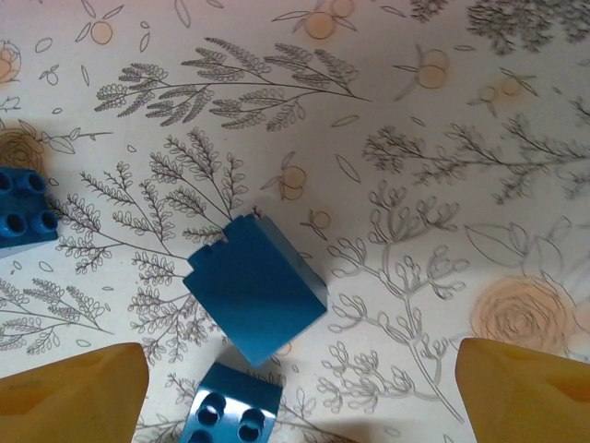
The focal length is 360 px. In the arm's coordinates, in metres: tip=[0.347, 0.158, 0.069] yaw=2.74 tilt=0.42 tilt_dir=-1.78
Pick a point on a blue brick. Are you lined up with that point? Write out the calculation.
Blue brick: pixel (255, 300)
Where the gripper would land: (307, 329)
Gap right in the picture ≈ -0.016 m
Gap up in the picture ≈ 0.010 m
Picture right, in the arm's axes = (cos(yaw), sin(yaw)) = (cos(2.74), sin(2.74)) = (-0.920, 0.391)
Picture up, in the arm's axes = (-sin(yaw), cos(yaw)) = (-0.391, -0.920)
Move = gap right × picture right + gap up × picture up = -0.016 × (-0.920, 0.391) + 0.010 × (-0.391, -0.920) = (0.011, -0.015) m
Target = tip + move = (0.347, 0.158) + (0.011, -0.015) = (0.358, 0.143) m
Length of the move = √(0.011² + (-0.015)²) = 0.019 m
Lined up (within 0.02 m)? 0.019 < 0.02, so yes
